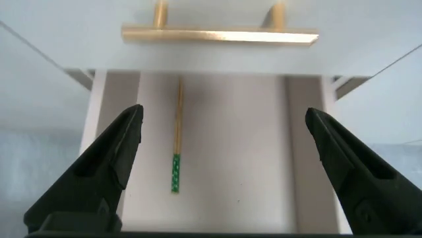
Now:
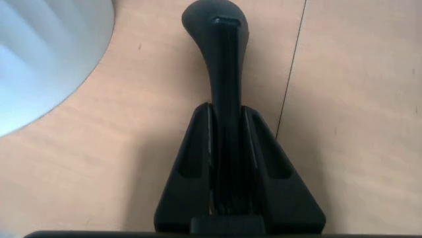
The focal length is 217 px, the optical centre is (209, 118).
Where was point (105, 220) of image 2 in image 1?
out of view
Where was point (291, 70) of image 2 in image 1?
out of view
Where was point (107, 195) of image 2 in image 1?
out of view
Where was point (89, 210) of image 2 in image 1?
out of view
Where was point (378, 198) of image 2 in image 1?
out of view
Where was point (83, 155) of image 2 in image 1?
out of view
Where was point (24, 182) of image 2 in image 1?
out of view
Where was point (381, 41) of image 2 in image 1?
out of view
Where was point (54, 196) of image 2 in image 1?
out of view
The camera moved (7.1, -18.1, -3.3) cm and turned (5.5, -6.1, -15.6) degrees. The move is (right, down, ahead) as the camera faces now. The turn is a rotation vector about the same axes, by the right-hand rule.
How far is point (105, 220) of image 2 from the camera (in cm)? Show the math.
Match in image 1: out of view, so can't triangulate
Estimated depth: about 11.9 cm
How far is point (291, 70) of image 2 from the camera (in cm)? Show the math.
Match in image 1: out of view, so can't triangulate
Estimated depth: about 17.2 cm
